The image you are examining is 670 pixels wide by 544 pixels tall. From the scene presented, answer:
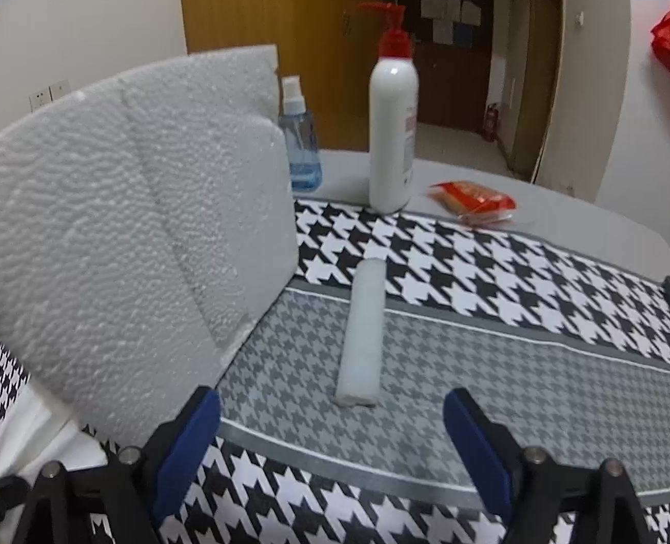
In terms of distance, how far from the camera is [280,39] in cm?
104.4

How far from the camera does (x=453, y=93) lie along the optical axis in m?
2.976

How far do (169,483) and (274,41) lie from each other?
145.7cm

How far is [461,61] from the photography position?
269.7cm

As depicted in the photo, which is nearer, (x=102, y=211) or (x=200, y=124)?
(x=102, y=211)

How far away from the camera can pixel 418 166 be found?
386mm

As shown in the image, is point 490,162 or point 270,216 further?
point 490,162

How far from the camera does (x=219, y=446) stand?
136 millimetres

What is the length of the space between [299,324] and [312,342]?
0.057 feet

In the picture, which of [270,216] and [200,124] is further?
[270,216]

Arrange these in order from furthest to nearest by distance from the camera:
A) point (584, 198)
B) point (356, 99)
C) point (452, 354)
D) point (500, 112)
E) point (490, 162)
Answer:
point (500, 112), point (490, 162), point (356, 99), point (584, 198), point (452, 354)

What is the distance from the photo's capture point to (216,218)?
5.09 inches

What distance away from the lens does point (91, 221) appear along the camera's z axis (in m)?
0.073

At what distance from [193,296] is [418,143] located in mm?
3052

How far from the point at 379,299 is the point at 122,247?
151mm

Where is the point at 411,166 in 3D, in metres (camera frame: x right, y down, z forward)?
(0.072, -0.101, 0.282)

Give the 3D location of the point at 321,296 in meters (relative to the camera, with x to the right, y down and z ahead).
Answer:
(-0.009, 0.017, 0.217)

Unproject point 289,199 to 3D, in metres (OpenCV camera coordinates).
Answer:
(-0.029, -0.047, 0.196)

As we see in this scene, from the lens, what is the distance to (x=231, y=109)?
121mm

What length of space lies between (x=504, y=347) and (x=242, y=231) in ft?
0.561

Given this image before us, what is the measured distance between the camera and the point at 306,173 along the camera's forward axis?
0.335 metres

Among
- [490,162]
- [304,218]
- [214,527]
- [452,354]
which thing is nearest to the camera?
[214,527]

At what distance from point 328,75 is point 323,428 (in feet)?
5.578
